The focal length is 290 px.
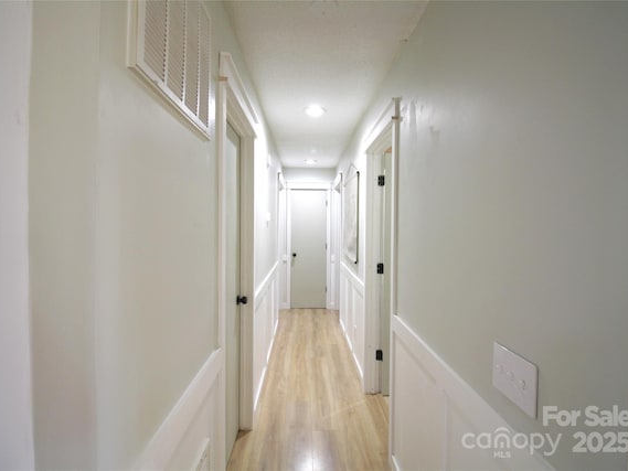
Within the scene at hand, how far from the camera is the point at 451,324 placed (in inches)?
41.6

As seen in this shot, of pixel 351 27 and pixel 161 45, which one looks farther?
pixel 351 27

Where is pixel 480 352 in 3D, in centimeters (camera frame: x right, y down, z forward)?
(50, 35, 89)

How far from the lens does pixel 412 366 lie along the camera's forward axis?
1435 mm

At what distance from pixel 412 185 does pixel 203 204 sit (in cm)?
98

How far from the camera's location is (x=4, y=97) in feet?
1.43

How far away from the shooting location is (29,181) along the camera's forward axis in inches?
17.5

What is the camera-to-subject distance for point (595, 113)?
542 millimetres

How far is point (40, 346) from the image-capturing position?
17.8 inches

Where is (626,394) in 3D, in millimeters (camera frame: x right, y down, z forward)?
(508, 259, 495)

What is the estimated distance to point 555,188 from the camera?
625 millimetres

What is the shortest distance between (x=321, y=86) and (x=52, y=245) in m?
1.97

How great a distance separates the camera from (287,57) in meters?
1.68

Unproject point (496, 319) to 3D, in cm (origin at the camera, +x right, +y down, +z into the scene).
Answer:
(50, 23, 82)

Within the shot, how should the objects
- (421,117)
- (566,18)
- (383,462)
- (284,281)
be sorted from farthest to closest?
(284,281) > (383,462) > (421,117) > (566,18)

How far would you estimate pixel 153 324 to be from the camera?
2.23ft

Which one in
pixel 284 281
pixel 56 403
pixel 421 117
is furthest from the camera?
pixel 284 281

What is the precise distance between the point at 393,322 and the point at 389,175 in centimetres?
133

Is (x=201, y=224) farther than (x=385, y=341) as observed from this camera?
No

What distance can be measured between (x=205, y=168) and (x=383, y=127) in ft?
4.11

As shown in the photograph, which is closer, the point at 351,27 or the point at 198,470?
the point at 198,470

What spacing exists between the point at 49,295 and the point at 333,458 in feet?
6.29

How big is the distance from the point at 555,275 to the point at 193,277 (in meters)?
0.95
